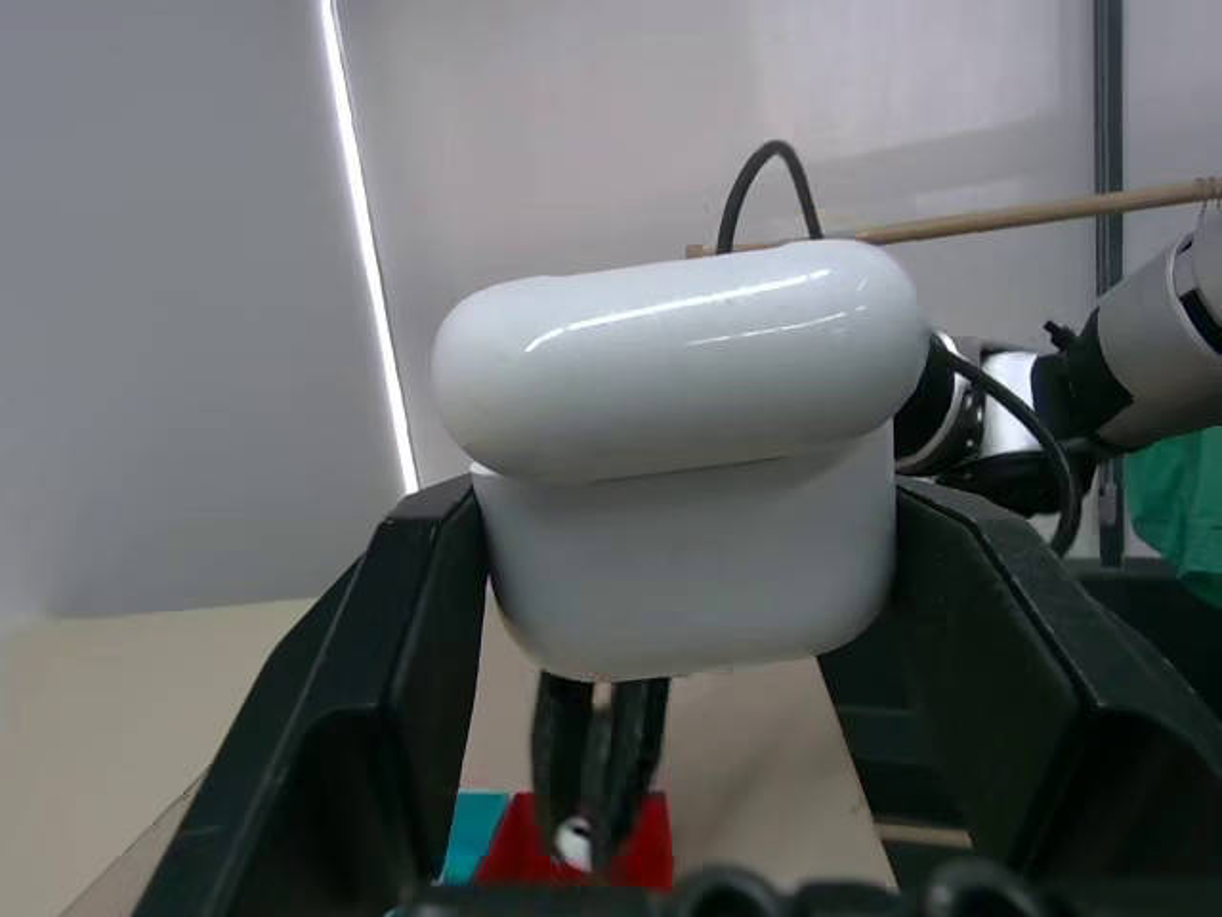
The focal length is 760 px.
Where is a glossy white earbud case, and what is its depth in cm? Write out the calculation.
Pixel: (678, 470)
Edge pixels: (477, 493), (892, 439)
Apparent span = √((892 - 477)² + (493 - 439)²) = 418 px
True span ≈ 4.9 cm
Distance from the camera = focal length · true span / apparent span = 760 · 4.9 / 418 = 8.9 cm
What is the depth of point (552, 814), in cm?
22.1
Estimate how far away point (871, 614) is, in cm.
9.3
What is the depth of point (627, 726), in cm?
21.1
